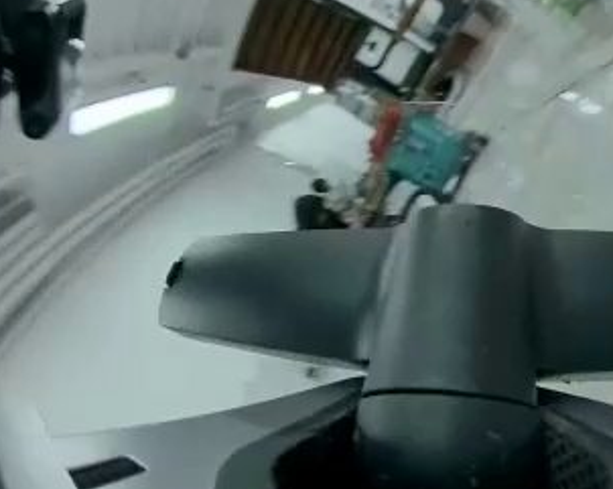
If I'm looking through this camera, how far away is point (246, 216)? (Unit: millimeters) 4168
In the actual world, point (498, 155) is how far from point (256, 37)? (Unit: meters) 4.126
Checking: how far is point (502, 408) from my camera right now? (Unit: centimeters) 6.7
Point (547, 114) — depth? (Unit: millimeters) 635
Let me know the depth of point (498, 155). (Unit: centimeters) 87.0
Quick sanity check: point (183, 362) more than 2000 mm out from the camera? yes
